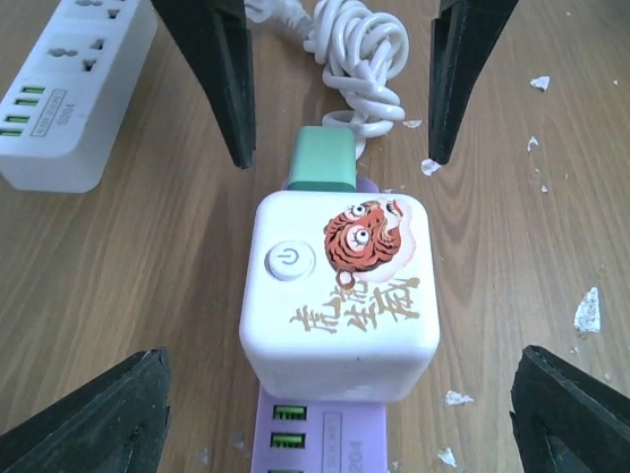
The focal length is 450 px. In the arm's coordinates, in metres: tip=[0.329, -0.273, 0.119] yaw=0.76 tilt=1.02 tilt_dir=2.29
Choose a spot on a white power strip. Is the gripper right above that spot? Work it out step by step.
White power strip: pixel (49, 136)
Going straight down, the gripper lands at: (327, 428)
Offset right in the image ≈ -0.144 m
Offset up in the image ≈ 0.136 m
Image right, in the arm's axes = (cos(yaw), sin(yaw)) = (cos(0.76), sin(0.76)) = (0.725, 0.689)
Image up, in the arm's axes = (-sin(yaw), cos(yaw)) = (-0.689, 0.725)
Move = offset right · image right + offset up · image up = -0.144 · (0.725, 0.689) + 0.136 · (-0.689, 0.725) = (-0.198, -0.001) m
Goal = tip + move = (0.329, -0.273) + (-0.198, -0.001) = (0.131, -0.274) m
Distance to move = √((-0.198)² + (-0.001)²) = 0.198 m
Lined up (within 0.02 m)? 0.198 ≥ 0.02, so no
